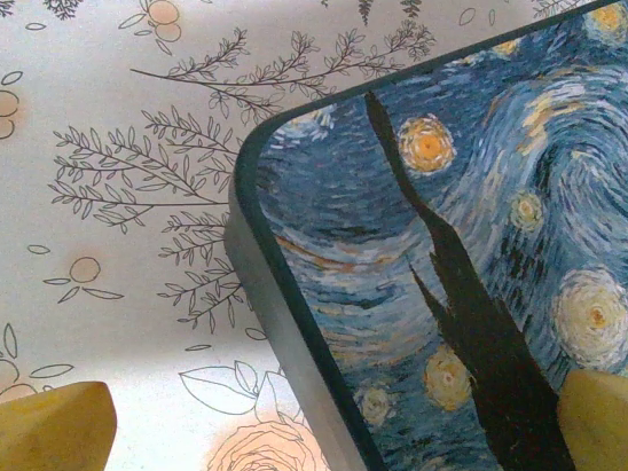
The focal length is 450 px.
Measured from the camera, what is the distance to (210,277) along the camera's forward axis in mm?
150

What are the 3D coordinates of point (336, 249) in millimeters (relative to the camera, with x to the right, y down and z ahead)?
(4, 3, 84)

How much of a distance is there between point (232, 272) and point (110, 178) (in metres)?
0.050

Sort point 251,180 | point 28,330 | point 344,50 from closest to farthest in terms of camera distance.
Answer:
point 251,180 < point 28,330 < point 344,50

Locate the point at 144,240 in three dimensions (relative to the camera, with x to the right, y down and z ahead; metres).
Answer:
(-0.055, 0.001, 0.147)

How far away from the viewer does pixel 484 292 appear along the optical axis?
91 mm

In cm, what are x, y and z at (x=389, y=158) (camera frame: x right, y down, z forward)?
(1.5, -1.6, 9.0)

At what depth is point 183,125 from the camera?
156 mm

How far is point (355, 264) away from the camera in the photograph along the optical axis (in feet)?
0.279

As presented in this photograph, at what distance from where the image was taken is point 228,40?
16.6cm

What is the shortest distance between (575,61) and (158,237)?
0.130 m

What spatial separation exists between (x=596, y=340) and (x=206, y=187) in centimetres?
12.2

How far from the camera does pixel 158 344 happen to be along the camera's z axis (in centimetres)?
14.2

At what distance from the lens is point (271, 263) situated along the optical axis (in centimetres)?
8.1

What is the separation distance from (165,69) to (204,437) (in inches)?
4.90

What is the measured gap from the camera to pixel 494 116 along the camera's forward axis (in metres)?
0.098

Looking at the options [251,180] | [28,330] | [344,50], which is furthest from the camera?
[344,50]

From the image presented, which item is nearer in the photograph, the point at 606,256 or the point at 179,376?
the point at 606,256

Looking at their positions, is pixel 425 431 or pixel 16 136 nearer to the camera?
pixel 425 431

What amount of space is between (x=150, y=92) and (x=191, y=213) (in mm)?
45

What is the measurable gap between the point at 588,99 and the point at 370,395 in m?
0.089

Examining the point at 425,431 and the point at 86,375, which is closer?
the point at 425,431

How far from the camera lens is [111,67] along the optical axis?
0.502ft
